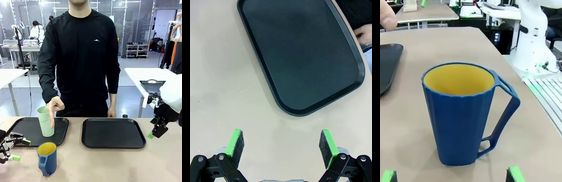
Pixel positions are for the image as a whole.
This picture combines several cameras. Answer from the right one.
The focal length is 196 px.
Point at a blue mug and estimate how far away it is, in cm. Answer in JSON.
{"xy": [463, 115], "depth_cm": 19.5}
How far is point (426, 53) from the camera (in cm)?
57.1
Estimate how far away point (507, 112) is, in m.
0.230
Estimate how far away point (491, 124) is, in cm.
32.5
